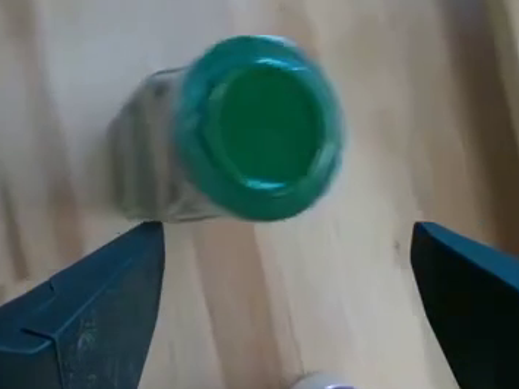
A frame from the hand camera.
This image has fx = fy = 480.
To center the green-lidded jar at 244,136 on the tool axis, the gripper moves 10 millimeters left and 22 millimeters up.
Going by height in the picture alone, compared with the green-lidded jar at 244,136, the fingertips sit lower.
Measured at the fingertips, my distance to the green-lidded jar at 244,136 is 26 millimeters.
